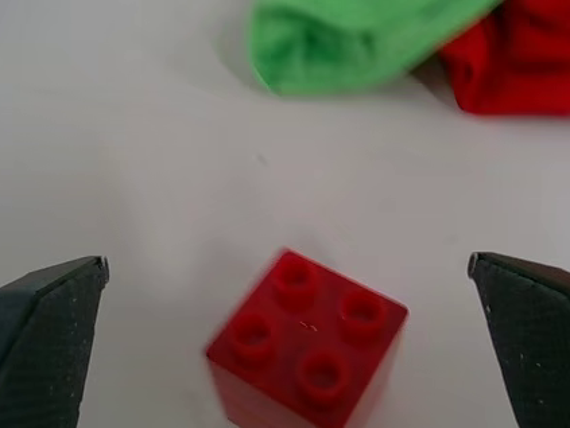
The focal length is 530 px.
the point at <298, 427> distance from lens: 4.3 inches
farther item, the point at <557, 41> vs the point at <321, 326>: The point at <557, 41>
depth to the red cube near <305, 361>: 4.3 inches
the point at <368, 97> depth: 8.9 inches
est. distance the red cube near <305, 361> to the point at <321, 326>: 0.4 inches
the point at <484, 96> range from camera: 8.3 inches
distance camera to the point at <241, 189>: 7.6 inches
